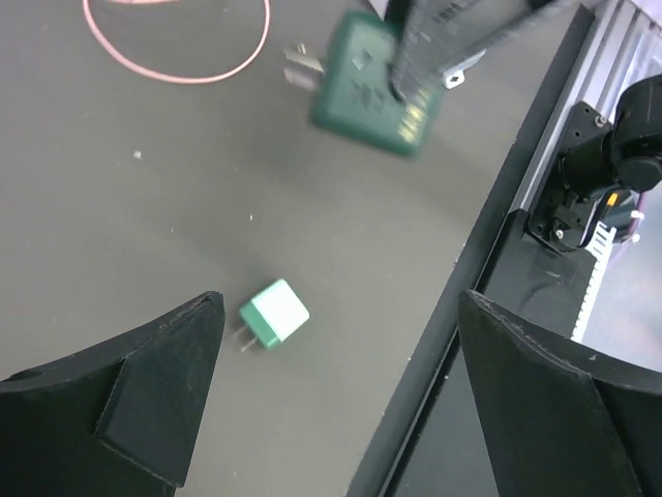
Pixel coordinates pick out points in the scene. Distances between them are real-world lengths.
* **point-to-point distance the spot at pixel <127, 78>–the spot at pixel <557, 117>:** 18.7 inches
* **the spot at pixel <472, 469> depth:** 14.6 inches
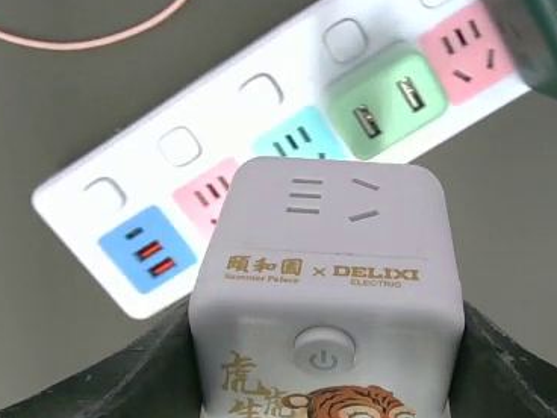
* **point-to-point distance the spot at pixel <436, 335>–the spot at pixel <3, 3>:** 9.9 inches
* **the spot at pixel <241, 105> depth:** 10.1 inches
